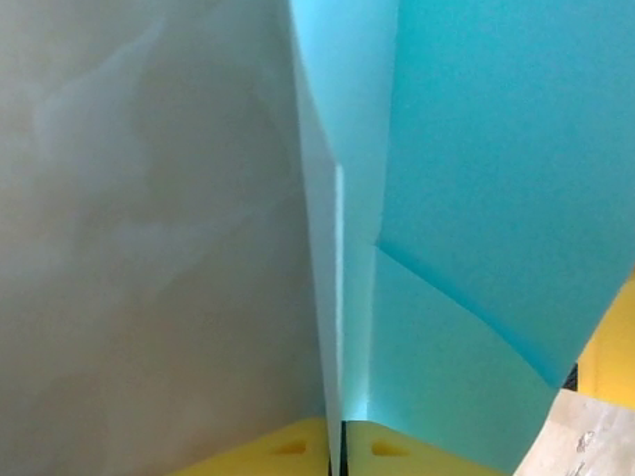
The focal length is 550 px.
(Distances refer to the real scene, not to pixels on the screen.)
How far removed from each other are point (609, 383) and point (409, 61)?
0.310ft

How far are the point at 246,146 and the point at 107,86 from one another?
0.069 feet

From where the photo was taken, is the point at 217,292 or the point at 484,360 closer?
the point at 217,292

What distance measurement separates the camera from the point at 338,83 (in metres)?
0.089

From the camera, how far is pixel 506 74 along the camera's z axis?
0.272 ft

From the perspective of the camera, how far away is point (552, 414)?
0.156 m

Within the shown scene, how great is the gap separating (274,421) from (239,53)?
60 millimetres

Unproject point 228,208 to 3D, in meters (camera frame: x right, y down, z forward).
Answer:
(-0.013, -0.004, 0.082)

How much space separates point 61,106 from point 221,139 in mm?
21

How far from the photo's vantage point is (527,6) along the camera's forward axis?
78mm

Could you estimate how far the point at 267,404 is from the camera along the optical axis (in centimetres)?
9.2

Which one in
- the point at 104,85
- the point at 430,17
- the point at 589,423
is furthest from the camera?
the point at 589,423

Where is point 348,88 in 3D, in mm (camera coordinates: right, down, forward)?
(5, -25, 90)

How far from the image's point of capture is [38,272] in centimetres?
6.8

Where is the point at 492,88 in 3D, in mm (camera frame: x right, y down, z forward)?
(27, -23, 85)

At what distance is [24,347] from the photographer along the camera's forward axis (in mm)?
68

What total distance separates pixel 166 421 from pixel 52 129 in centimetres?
4.4

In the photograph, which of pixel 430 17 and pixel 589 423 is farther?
pixel 589 423

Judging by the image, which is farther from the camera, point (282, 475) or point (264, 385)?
point (264, 385)

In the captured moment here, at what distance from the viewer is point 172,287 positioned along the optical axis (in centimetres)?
7.9

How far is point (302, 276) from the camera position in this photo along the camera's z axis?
9.2cm

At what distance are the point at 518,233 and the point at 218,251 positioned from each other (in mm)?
49

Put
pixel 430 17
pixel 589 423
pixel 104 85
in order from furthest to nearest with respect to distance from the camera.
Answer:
pixel 589 423 > pixel 430 17 > pixel 104 85
